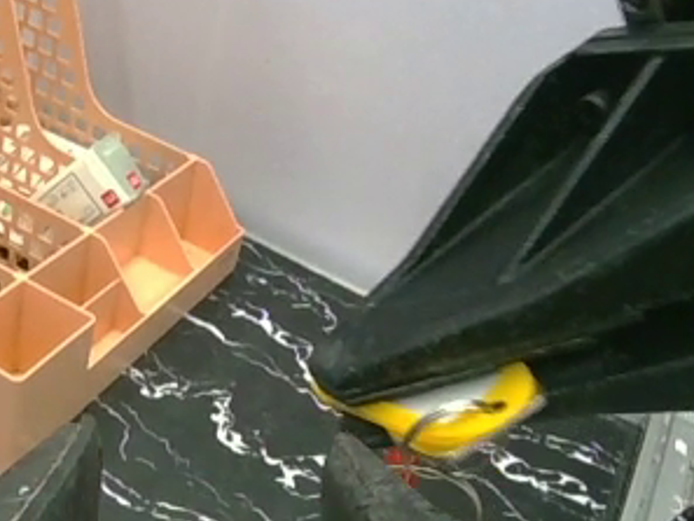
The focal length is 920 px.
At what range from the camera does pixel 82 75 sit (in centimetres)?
81.2

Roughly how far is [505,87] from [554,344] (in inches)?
26.20

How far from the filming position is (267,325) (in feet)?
2.592

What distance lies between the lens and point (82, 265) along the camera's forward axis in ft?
2.192

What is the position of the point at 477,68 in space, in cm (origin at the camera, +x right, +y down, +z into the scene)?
(10.5, -15.7, 79.1)

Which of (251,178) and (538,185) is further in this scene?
(251,178)

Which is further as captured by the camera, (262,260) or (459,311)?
(262,260)

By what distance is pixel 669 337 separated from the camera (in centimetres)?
14.9

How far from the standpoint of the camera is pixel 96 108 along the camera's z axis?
0.819 meters

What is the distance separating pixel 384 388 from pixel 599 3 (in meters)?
0.645

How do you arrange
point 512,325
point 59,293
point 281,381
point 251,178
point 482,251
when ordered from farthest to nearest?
point 251,178 > point 281,381 > point 59,293 > point 482,251 > point 512,325

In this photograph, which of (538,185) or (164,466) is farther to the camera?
(164,466)

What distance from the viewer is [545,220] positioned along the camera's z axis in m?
0.160

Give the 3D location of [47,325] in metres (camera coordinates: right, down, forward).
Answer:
(-0.207, 0.045, 0.613)

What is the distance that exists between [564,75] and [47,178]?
2.152 feet

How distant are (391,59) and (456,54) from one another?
58 mm

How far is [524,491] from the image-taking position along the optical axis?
2.357ft

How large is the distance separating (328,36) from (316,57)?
0.074 ft

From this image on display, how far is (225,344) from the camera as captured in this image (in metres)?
0.752

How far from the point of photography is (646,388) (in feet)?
0.488

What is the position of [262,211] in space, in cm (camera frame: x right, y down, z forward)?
(-8.7, -4.9, 93.6)

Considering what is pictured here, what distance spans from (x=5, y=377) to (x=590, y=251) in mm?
465

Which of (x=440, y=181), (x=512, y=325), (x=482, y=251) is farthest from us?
(x=440, y=181)
